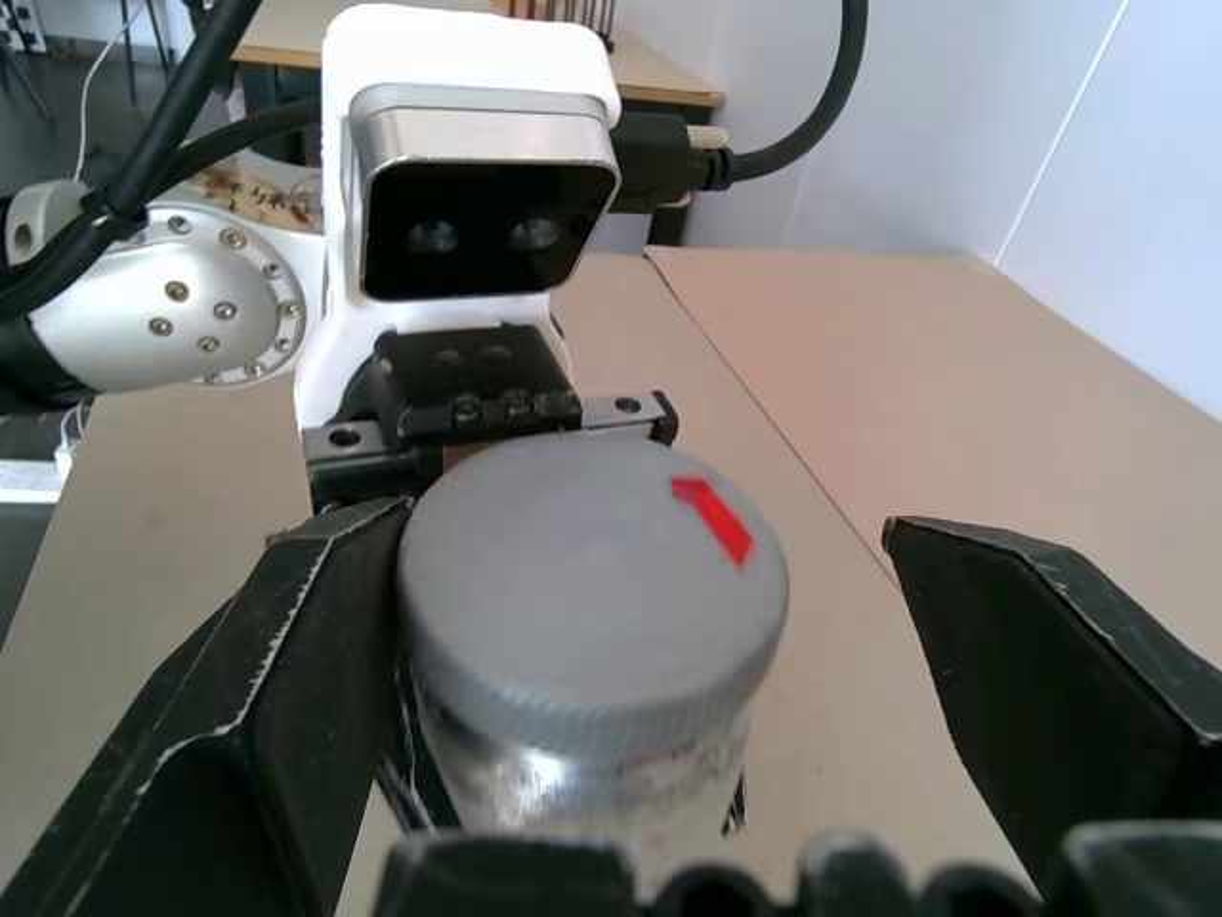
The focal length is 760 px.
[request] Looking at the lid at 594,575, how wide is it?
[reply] about 1.8 in
